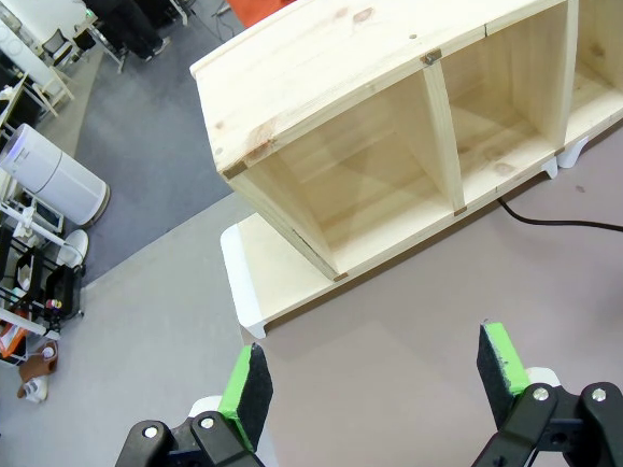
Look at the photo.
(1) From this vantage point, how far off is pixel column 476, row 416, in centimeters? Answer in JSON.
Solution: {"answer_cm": 43.6}
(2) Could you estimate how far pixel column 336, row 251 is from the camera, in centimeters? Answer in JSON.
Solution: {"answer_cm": 55.4}
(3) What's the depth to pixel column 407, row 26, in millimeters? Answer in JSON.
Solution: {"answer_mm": 306}
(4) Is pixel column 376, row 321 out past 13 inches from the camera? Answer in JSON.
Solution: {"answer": true}
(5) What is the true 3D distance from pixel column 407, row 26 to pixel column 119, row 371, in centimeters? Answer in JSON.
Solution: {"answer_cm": 207.5}
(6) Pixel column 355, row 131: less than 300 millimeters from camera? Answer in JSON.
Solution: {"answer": false}
